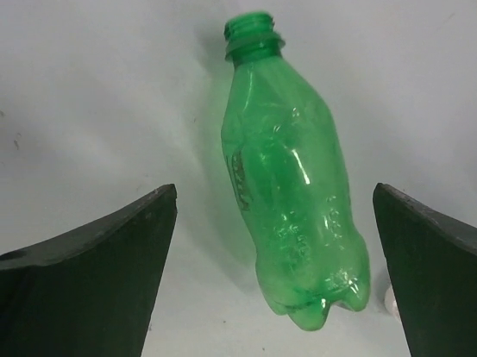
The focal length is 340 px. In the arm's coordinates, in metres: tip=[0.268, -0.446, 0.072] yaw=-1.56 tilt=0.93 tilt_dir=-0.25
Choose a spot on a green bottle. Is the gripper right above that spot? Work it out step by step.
Green bottle: at (280, 143)
Spot straight below the gripper: (269, 190)
Error right in the image ~ 0.005 m
Error up in the image ~ 0.022 m
Image right, in the arm's axes = (cos(yaw), sin(yaw)) = (cos(-1.56), sin(-1.56)) = (0.011, -1.000)
Image up, in the arm's axes = (-sin(yaw), cos(yaw)) = (1.000, 0.011)
Move = error right * image right + error up * image up = 0.005 * (0.011, -1.000) + 0.022 * (1.000, 0.011) = (0.022, -0.005) m
Target = tip + move = (0.268, -0.446) + (0.022, -0.005) = (0.290, -0.451) m
Distance to move = sqrt(0.022**2 + (-0.005)**2) = 0.023 m
Lined up (within 0.02 m)? 0.023 >= 0.02, so no
